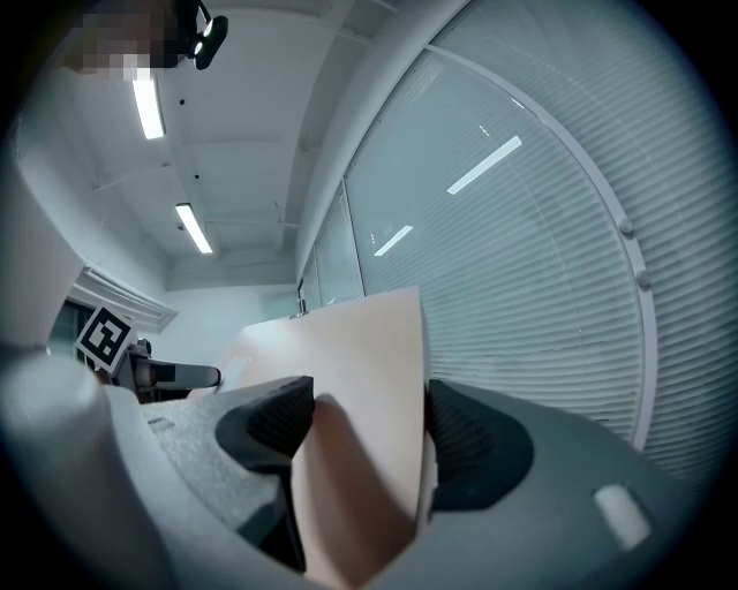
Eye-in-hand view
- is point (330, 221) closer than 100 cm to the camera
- nope
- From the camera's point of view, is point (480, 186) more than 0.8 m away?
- nope
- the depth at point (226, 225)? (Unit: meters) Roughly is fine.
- about 2.68 m
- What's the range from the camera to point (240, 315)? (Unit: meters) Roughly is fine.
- about 3.28 m
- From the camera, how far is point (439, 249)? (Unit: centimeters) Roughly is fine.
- about 59 cm
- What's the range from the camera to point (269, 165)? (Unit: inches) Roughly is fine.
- about 73 in
